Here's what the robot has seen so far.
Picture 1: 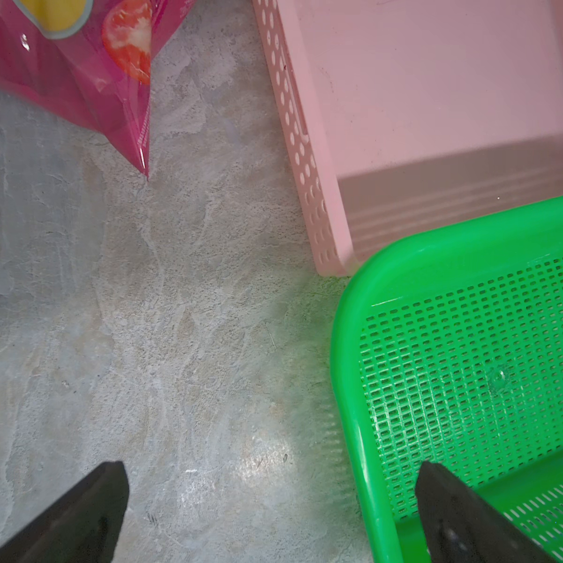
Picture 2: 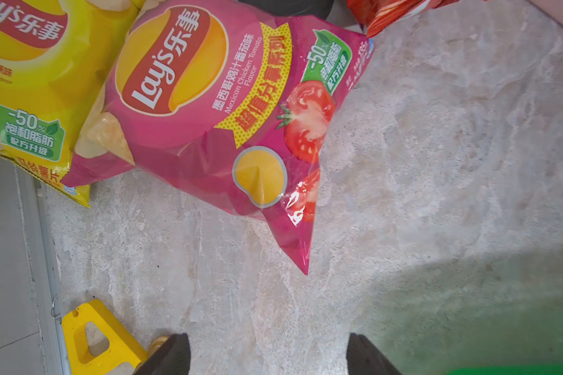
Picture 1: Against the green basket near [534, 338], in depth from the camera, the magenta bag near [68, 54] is closer.
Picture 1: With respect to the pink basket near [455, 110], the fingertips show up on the left side of the frame.
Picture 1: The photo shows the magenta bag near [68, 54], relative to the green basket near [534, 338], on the left.
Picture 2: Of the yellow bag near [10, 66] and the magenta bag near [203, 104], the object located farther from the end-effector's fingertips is the yellow bag.
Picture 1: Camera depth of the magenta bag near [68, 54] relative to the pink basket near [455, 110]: closer.
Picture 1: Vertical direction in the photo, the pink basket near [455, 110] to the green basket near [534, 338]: down.
